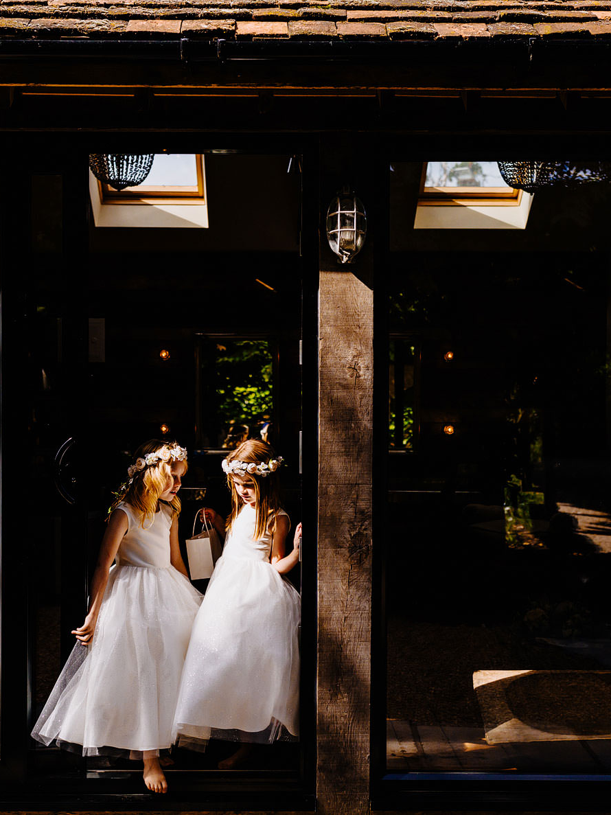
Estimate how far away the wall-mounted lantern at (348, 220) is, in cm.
280.3
